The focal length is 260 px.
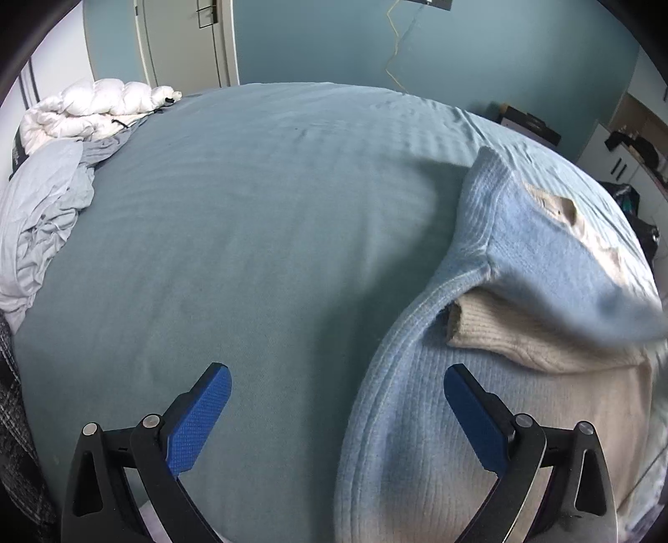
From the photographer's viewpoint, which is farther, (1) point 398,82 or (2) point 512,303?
(1) point 398,82

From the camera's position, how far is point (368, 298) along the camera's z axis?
0.244 metres

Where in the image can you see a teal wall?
(317, 42)

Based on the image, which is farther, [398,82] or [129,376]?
[398,82]

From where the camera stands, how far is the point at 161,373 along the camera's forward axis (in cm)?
18.9

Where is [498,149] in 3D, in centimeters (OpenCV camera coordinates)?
(37.7, -32.9, 45.3)

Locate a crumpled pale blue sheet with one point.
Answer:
(41,216)

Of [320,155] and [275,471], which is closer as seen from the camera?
[275,471]

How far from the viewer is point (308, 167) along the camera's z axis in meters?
0.338

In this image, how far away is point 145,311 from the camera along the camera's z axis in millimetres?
216

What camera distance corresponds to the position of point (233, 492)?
0.486 feet

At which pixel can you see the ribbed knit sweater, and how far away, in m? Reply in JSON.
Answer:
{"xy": [417, 417], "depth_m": 0.182}

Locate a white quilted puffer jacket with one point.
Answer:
(96, 108)

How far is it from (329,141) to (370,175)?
112 millimetres

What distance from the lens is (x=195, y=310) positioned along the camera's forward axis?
0.732 ft

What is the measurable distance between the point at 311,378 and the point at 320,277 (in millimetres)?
97

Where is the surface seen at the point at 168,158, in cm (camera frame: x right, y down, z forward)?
(-31.2, -24.2, 35.1)

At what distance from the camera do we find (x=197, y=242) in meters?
0.262

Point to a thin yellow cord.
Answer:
(396, 49)

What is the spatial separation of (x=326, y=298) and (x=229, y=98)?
2.086ft

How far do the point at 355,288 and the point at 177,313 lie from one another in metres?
0.180

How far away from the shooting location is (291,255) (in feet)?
0.858

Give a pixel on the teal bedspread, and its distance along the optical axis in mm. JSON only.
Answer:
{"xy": [258, 234], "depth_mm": 272}
